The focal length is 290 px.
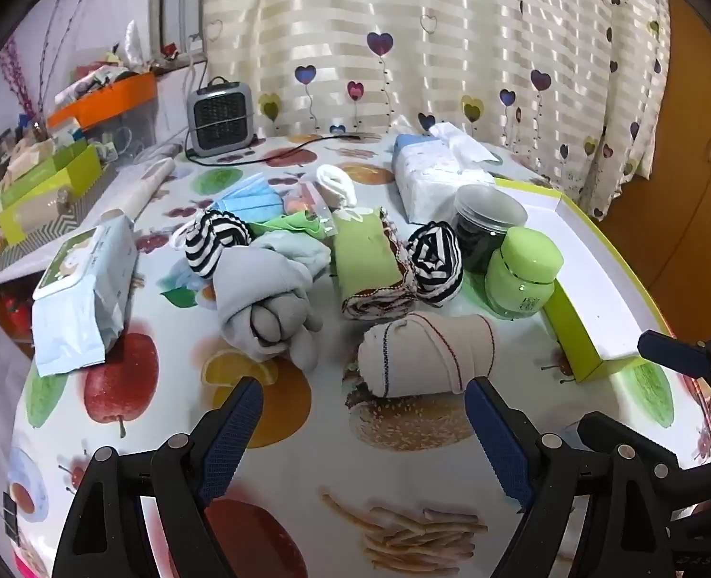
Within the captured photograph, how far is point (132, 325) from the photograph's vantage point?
195 mm

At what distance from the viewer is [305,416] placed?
0.522ft

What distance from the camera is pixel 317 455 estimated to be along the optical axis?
0.143 m

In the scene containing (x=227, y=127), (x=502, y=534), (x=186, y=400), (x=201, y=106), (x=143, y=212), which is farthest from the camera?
(x=227, y=127)

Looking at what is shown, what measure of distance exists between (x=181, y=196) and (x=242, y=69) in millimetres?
355

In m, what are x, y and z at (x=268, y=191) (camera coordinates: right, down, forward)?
(-0.080, -0.090, 0.253)

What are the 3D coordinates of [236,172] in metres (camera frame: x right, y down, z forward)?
(-0.179, -0.177, 0.394)

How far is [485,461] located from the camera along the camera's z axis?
139mm

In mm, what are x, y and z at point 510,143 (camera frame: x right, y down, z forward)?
(429, -411, 665)

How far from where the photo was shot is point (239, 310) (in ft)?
0.511

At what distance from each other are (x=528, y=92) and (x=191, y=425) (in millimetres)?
951

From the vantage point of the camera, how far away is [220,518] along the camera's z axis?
0.361 ft

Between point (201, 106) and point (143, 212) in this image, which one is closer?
point (143, 212)

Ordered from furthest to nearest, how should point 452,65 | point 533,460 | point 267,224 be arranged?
point 452,65 > point 267,224 > point 533,460

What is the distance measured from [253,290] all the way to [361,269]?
7.6 centimetres

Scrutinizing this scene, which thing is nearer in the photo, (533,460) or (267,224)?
(533,460)

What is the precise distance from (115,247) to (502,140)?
2.739 feet

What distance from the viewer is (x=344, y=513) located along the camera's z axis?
12.0 centimetres

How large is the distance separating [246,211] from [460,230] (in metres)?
0.181

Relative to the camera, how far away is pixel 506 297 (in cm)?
20.4

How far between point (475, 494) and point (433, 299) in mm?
140

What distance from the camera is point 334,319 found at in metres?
0.210

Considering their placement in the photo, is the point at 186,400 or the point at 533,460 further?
the point at 186,400
